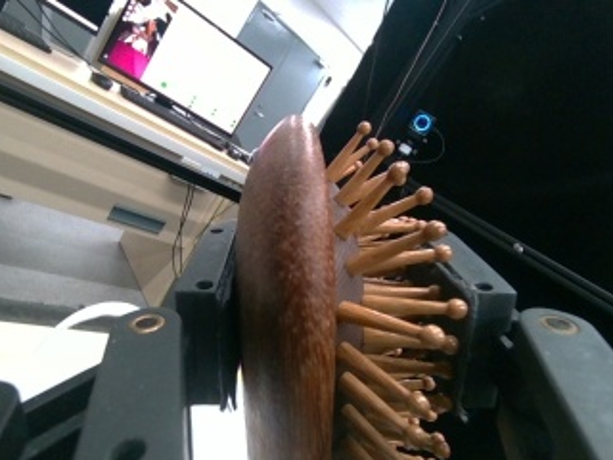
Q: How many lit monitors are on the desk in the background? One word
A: One
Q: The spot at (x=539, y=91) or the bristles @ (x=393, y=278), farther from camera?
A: It's the spot at (x=539, y=91).
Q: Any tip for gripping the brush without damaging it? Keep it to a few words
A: squeeze gently, avoid bending the pins
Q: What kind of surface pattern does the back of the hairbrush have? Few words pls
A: brown wood grain with lighter flecks
